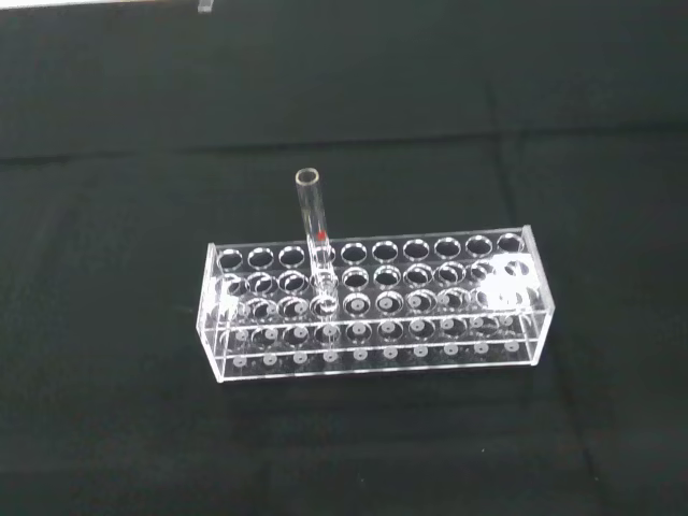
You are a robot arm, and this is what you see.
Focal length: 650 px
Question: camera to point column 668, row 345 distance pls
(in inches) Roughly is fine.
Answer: Approx. 20 inches

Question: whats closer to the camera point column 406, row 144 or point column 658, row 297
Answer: Point column 658, row 297

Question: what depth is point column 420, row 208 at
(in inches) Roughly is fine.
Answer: Approx. 25 inches

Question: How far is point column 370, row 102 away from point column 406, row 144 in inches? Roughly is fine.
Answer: Approx. 3 inches

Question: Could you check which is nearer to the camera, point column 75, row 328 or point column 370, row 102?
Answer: Point column 75, row 328

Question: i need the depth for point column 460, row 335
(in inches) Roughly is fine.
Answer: Approx. 20 inches

